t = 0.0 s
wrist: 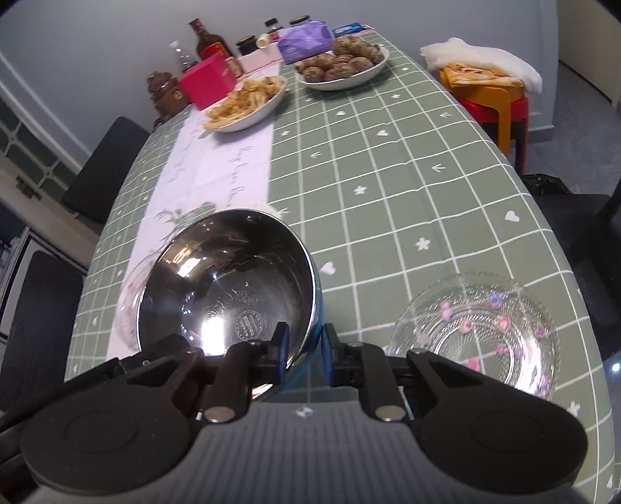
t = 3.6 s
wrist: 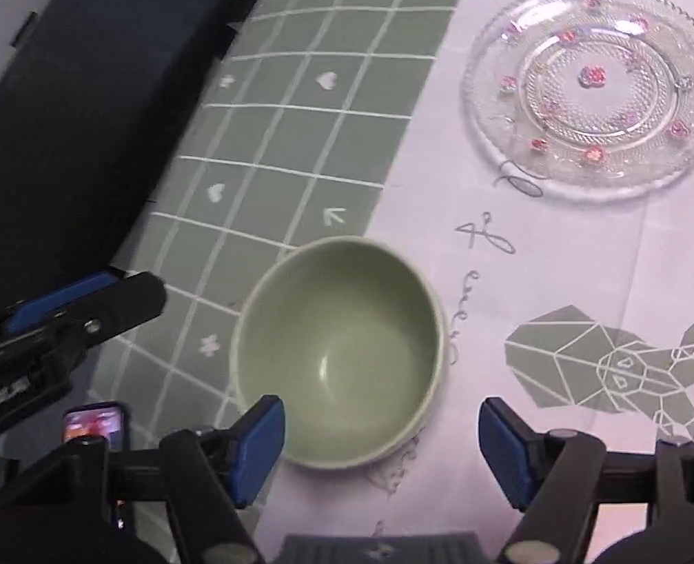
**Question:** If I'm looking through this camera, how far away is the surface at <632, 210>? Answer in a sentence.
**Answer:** The distance from the camera to the surface at <632, 210> comes out to 22.1 centimeters.

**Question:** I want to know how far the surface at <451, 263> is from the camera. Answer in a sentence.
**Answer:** The range from the camera to the surface at <451, 263> is 25.5 centimeters.

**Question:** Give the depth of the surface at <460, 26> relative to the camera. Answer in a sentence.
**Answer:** In camera coordinates, the surface at <460, 26> has a depth of 30.1 centimeters.

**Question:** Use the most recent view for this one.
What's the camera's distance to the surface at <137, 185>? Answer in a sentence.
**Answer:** The camera is separated from the surface at <137, 185> by 47.0 centimeters.

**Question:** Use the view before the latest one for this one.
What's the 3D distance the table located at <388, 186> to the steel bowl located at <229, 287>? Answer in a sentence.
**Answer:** The steel bowl located at <229, 287> lies at a distance from the table located at <388, 186> of about 21.9 centimeters.

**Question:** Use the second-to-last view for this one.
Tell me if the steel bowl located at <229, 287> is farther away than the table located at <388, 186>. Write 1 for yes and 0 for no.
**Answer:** 0

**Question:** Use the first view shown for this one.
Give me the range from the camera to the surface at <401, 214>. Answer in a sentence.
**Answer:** The estimated depth of the surface at <401, 214> from the camera is 29.1 centimeters.

